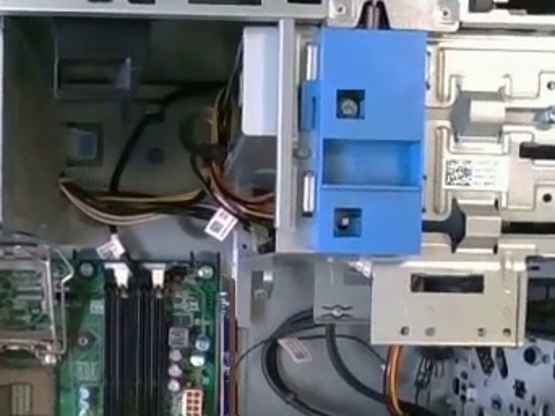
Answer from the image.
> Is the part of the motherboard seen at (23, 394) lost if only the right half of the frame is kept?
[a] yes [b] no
[a]
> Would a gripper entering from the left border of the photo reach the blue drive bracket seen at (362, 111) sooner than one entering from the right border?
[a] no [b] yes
[a]
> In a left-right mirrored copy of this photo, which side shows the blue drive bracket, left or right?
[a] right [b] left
[b]
